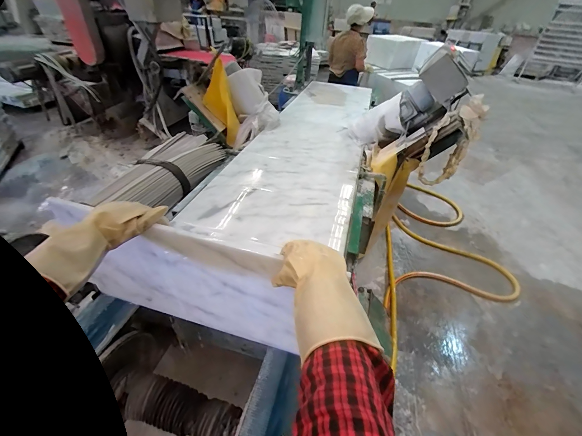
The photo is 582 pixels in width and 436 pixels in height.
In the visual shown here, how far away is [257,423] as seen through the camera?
533 mm

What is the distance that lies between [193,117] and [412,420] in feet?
8.061

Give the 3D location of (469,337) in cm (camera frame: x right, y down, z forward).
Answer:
(99.5, 66.6, 152.8)

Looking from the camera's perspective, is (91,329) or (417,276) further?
(417,276)

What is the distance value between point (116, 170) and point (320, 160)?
204.3cm

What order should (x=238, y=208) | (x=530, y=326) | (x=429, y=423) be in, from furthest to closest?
(x=530, y=326) → (x=429, y=423) → (x=238, y=208)

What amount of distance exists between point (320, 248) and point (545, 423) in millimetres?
1623

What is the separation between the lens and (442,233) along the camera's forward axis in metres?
2.186

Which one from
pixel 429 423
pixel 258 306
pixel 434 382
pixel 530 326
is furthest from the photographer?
pixel 530 326

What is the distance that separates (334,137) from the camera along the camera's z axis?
1.674m

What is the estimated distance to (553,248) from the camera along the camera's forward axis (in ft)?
6.902

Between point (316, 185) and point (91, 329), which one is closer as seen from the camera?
point (91, 329)

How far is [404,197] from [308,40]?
1.590m

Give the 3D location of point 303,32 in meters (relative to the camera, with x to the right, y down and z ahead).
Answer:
(0.101, -1.555, 2.304)

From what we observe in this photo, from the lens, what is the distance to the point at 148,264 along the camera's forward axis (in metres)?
0.591

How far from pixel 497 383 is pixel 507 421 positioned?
15.3 cm

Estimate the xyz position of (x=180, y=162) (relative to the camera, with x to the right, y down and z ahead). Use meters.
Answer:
(-0.537, -0.270, 1.336)

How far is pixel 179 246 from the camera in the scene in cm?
51.7

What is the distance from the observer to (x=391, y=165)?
139.7cm

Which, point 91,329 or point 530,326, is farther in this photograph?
point 530,326

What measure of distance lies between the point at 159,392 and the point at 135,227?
1.452 ft

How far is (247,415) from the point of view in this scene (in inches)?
21.11

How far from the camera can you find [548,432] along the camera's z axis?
1.221 m
